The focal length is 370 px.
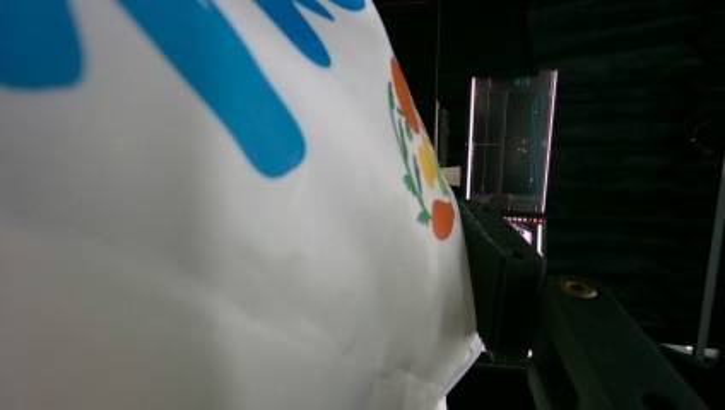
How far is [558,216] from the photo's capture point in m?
1.53

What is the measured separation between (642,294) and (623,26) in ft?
3.43

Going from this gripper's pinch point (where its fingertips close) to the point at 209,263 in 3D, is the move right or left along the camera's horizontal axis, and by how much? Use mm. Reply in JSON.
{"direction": "left", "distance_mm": 30}

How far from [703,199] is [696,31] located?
0.60 metres

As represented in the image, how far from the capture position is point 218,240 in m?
0.05

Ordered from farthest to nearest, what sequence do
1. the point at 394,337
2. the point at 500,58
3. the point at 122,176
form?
the point at 500,58 → the point at 394,337 → the point at 122,176

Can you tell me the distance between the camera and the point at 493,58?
118.2 centimetres

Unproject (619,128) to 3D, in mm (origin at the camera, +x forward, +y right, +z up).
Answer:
(1390, 972, 286)

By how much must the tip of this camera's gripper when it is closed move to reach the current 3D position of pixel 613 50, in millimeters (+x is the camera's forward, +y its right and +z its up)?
(1213, 894, 562)

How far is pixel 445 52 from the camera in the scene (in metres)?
1.21

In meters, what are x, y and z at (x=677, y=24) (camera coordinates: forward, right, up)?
(1.270, 1.086, 0.619)

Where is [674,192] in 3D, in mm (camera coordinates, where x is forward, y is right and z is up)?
(1399, 1186, 47)

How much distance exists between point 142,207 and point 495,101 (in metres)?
1.37

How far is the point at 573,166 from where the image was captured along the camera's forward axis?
1.46 meters

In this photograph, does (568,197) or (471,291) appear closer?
(471,291)

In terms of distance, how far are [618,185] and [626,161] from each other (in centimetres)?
9.6

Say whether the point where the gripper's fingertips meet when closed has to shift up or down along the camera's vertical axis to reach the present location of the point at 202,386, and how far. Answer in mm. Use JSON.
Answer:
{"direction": "down", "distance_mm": 18}

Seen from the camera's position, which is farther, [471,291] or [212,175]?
[471,291]

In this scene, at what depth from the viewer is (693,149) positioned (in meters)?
1.35

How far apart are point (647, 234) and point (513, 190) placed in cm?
60.6

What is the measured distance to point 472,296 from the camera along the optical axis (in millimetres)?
88

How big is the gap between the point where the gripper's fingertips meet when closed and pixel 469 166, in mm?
1322

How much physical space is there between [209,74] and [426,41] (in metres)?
1.10

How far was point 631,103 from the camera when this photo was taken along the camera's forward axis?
1.36m

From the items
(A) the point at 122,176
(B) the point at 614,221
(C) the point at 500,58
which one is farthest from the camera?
(B) the point at 614,221

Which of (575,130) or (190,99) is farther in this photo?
(575,130)

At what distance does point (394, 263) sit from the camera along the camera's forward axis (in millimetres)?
74
